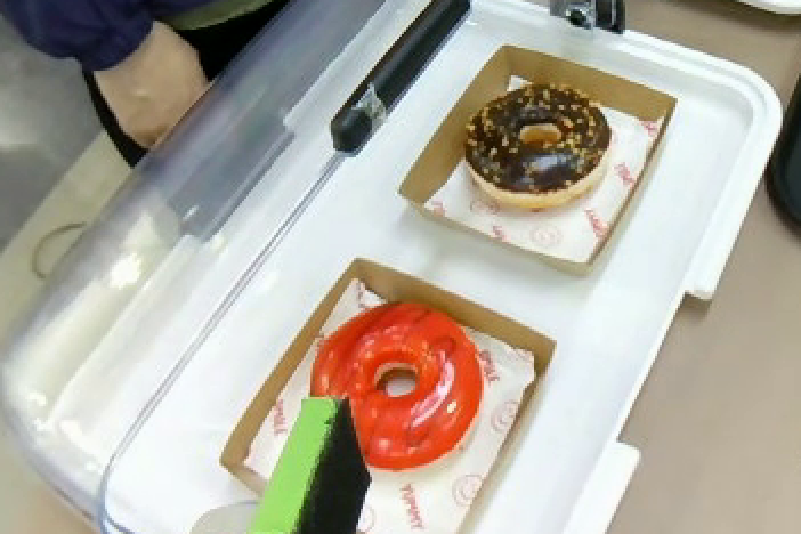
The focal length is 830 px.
Find the depth of the white paper liner at (416, 510).
1: 25.3 cm
2: 40.0 cm
Answer:
2
What width must the gripper clear to close on the chocolate donut at (537, 144)?
1: 5.9 cm
2: 8.8 cm
3: 13.0 cm
Answer:
2
What is the depth value of the chocolate donut at (537, 144)?
1: 80.0 cm
2: 21.4 cm
3: 51.5 cm
4: 33.2 cm
Answer:
3
Quick one: depth of the red donut at (407, 430)?
1: 83.8 cm
2: 380.3 cm
3: 39.4 cm
4: 178.6 cm
Answer:
3
